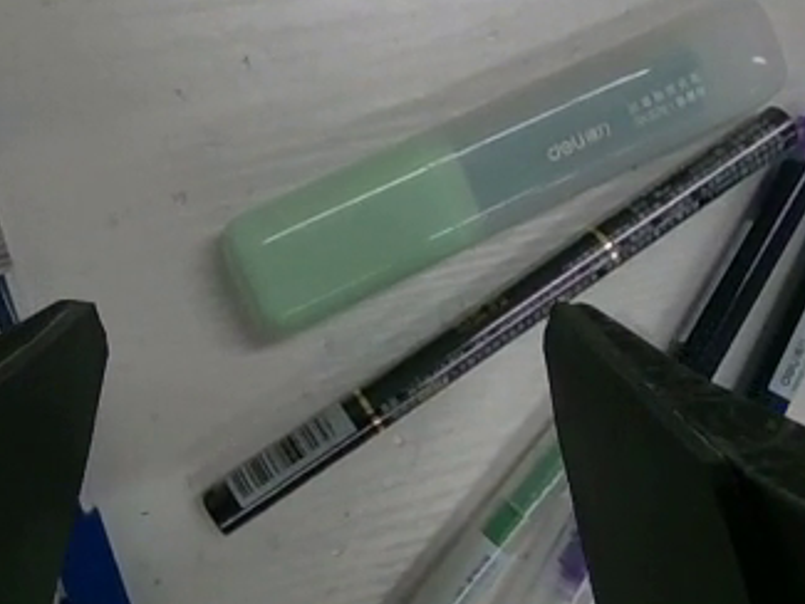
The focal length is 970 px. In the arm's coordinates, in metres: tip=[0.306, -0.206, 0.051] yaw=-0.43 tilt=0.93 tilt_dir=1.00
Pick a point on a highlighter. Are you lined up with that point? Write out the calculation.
Highlighter: at (310, 253)
Going straight down, the gripper lands at: (300, 312)
Error right in the picture ≈ 0.002 m
Error up in the picture ≈ 0.011 m
Picture right, in the arm's axes = (cos(yaw), sin(yaw)) = (cos(-0.43), sin(-0.43)) = (0.909, -0.417)
Picture up, in the arm's axes = (-sin(yaw), cos(yaw)) = (0.417, 0.909)
Move = error right × picture right + error up × picture up = 0.002 × (0.909, -0.417) + 0.011 × (0.417, 0.909) = (0.006, 0.009) m
Goal = tip + move = (0.306, -0.206) + (0.006, 0.009) = (0.312, -0.197) m
Length of the move = √(0.006² + 0.009²) = 0.011 m
Lined up (within 0.02 m)? 0.011 < 0.02, so yes
